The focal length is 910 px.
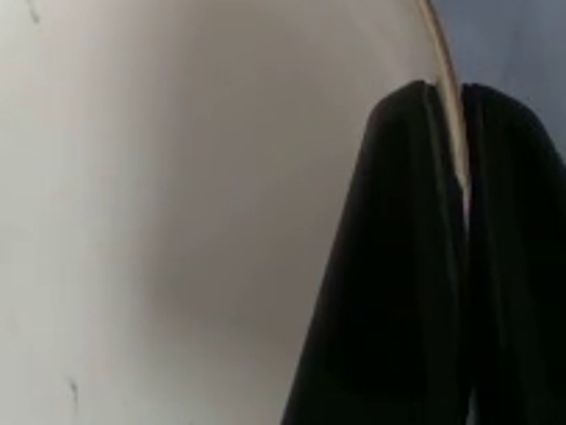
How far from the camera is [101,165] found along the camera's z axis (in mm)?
165

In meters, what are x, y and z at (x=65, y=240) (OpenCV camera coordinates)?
(-0.038, 0.005, 0.167)

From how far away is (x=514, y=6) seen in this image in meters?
0.718

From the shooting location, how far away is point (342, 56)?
142 millimetres

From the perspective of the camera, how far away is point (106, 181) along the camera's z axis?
0.540 feet

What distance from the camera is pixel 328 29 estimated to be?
0.143 meters

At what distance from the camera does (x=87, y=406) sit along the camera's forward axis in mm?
163

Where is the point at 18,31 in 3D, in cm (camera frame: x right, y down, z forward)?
(-4.7, -3.3, 16.8)

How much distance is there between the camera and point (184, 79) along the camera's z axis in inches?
6.21

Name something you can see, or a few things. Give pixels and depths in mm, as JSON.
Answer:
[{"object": "plate", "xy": [1, 198], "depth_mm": 171}]

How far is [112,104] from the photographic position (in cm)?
16.4
